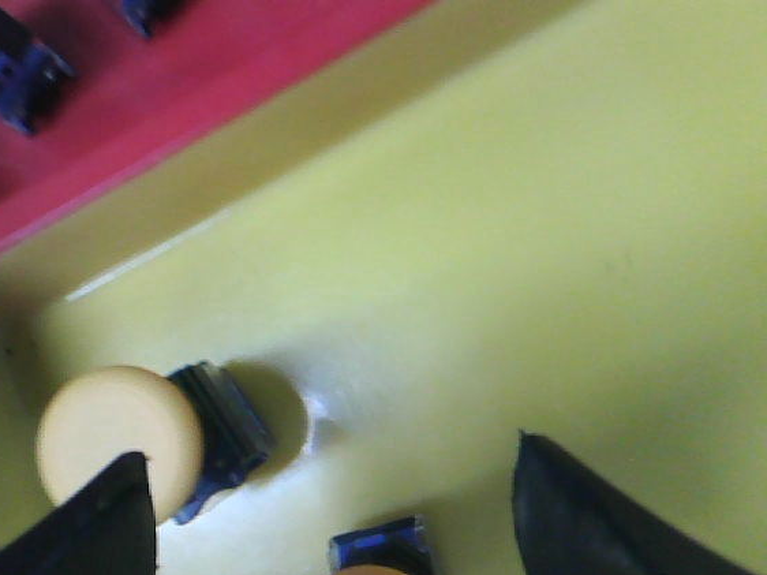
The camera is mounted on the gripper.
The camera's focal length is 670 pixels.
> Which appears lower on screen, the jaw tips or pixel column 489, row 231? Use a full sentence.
The jaw tips are lower in the frame.
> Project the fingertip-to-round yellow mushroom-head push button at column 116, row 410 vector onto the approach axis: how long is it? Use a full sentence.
In the gripper's forward direction, the gap from the tips to the round yellow mushroom-head push button at column 116, row 410 measures 4.4cm.
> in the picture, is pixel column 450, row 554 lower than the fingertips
Yes.
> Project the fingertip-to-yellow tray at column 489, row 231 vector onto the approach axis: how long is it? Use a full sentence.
In the gripper's forward direction, the gap from the tips to the yellow tray measures 12.2cm.
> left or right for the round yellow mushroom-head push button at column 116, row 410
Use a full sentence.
To grasp the round yellow mushroom-head push button at column 116, row 410, the jaws have to slide left.
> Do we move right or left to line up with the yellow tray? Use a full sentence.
To line up with the yellow tray, the gripper must shift right.
